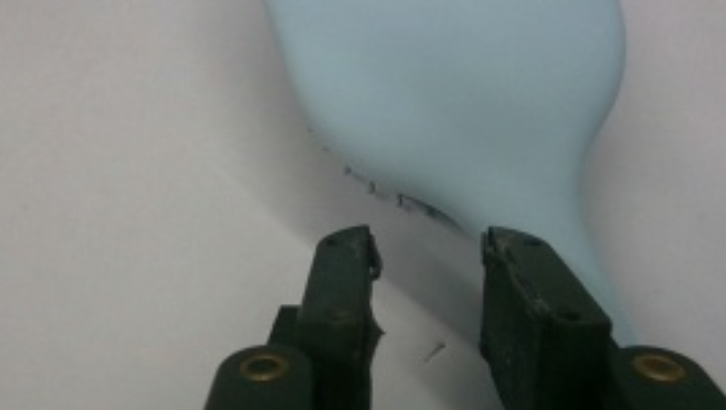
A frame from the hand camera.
Q: Estimate depth: the brush near (457, 66). (Unit: cm) Number only.
A: 11.6
Q: How far away does pixel (147, 106) sit from the point where this was shot? (Unit: cm) Number only.
A: 16.5
Q: How far would I have to move to get from pixel (551, 76) to the brush near (457, 66) in a straight line? (Unit: cm) Number only.
A: 1.9
